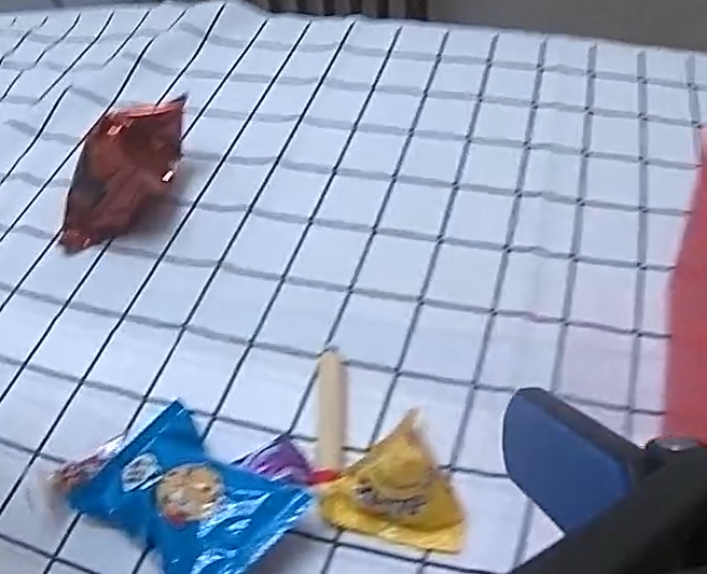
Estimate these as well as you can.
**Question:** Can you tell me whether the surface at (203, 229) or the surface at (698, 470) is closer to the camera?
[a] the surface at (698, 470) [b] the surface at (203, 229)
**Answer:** a

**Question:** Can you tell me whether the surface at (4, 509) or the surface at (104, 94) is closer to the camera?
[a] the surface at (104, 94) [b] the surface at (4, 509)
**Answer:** b

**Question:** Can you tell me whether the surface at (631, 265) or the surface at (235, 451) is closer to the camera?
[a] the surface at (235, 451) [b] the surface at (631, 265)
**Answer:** a

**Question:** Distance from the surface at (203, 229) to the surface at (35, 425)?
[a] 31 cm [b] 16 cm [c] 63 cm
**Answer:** b

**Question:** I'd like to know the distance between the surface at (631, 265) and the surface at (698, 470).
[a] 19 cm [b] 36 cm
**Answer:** b

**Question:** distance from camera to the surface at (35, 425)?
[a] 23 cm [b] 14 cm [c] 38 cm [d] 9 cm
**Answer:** c

